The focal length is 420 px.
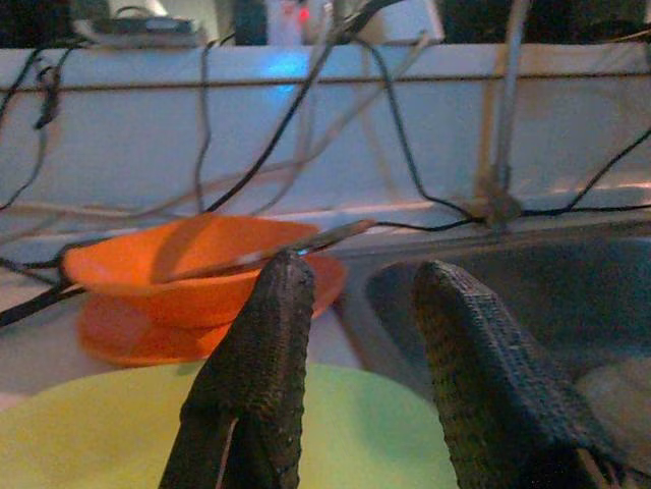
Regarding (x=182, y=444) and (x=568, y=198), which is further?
(x=568, y=198)

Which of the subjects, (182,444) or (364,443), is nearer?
(182,444)

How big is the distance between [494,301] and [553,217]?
60.2 centimetres

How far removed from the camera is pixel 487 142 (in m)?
0.547

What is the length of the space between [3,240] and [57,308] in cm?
15.9

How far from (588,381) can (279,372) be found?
555mm

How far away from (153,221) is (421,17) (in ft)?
1.285

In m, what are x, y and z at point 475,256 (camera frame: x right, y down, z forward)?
(0.185, 0.005, 0.502)

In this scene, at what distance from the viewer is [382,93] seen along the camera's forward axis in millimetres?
503

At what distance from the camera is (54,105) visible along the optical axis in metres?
0.386

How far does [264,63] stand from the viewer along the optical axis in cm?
45.4

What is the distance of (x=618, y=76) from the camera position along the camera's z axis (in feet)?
1.842

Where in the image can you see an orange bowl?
(179, 274)

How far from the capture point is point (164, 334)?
31.1 centimetres

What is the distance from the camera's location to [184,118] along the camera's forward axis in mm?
466

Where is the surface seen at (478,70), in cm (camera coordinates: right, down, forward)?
(19.1, -22.5, 50.0)

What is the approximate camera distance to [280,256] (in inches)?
3.79

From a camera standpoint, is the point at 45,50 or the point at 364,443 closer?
the point at 364,443
